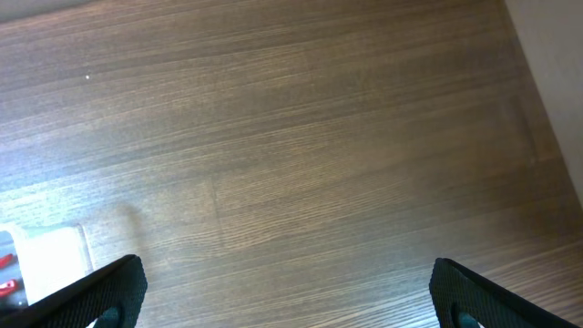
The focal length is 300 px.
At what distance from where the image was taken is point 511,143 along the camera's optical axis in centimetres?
41.8

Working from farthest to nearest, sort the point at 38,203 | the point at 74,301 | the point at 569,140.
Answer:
the point at 569,140
the point at 38,203
the point at 74,301

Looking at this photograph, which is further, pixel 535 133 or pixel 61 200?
pixel 535 133

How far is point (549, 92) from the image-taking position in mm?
421

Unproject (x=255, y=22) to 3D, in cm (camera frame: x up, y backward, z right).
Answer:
(20.1, -42.1, -4.8)

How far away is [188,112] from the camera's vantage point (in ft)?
1.316

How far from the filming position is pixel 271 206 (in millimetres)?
392

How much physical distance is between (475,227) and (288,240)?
258mm

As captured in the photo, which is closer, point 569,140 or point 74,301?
point 74,301

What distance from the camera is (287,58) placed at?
0.417m

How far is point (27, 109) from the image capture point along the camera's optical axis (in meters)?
0.392

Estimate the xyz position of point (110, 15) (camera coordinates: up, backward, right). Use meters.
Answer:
(0.208, -0.412, -0.251)

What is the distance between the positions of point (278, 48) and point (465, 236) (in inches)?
14.40

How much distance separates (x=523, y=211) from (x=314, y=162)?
0.299 meters

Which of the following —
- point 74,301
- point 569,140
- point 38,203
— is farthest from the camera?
point 569,140

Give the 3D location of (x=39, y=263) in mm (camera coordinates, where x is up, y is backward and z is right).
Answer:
(-127, -369, -314)

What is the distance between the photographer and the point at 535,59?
42.9 cm

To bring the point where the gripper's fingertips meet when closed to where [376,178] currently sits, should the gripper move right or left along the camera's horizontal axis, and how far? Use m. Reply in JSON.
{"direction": "right", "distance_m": 0.120}

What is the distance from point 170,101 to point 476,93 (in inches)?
17.09

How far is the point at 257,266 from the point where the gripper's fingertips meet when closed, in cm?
30.7

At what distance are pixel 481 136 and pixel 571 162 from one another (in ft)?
0.437

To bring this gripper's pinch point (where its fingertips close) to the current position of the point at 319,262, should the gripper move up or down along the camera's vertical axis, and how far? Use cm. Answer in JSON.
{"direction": "down", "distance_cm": 9.6}

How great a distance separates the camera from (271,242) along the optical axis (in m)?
0.386

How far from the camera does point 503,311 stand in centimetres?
6.4

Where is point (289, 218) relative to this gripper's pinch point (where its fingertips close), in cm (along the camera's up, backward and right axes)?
(-3.8, -29.6, 0.1)

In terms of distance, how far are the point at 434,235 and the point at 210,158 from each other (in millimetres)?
319
